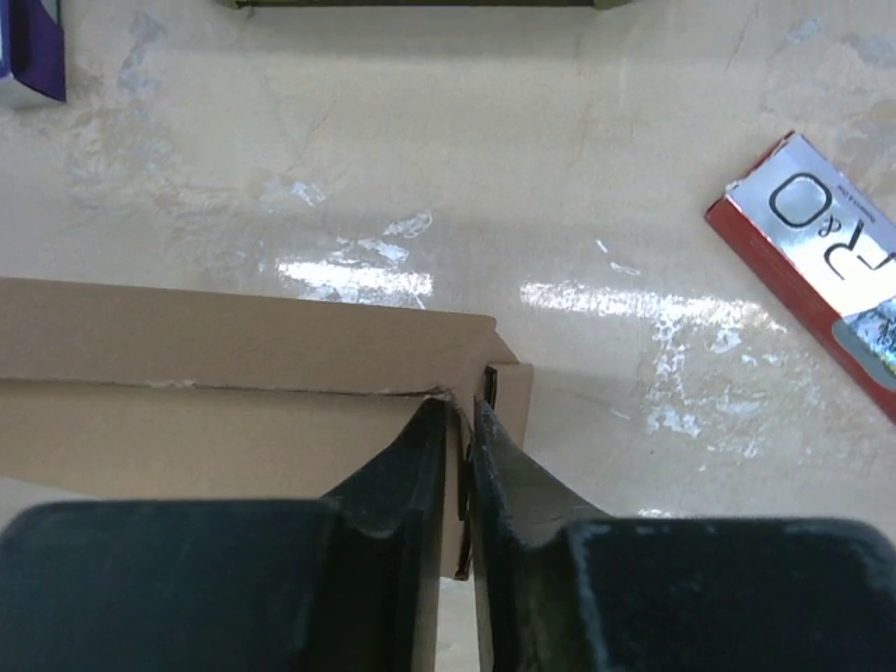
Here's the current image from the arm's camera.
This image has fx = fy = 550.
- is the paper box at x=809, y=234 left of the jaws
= no
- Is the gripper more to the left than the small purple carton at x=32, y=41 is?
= no
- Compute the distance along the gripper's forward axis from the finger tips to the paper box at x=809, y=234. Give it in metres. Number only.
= 0.129
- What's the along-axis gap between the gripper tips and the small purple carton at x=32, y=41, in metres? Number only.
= 0.317
